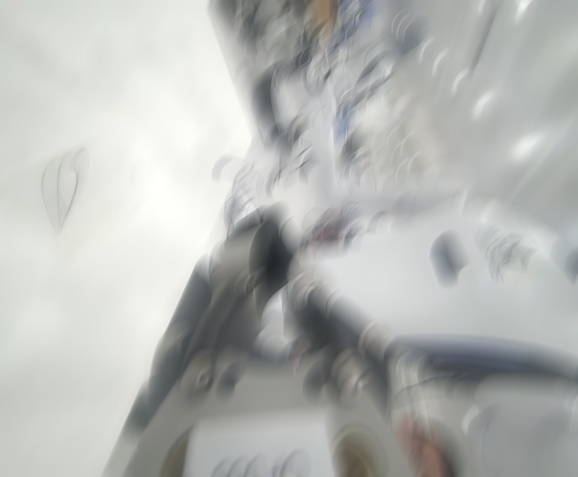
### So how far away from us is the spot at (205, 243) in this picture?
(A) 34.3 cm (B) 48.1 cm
B

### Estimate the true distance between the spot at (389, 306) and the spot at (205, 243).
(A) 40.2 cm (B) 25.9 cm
A

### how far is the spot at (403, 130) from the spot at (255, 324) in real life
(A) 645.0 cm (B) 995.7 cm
A

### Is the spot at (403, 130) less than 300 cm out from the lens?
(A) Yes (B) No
B

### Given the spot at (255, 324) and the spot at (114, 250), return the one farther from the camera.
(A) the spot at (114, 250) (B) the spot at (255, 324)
A

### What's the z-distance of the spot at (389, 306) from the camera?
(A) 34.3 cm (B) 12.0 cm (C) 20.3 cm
A

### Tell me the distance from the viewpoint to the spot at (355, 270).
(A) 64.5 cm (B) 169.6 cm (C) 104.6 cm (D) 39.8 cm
D

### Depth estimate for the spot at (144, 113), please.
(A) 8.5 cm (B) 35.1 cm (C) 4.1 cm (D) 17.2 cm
B

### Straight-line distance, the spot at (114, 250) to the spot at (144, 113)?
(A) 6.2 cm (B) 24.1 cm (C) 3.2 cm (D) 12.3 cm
B

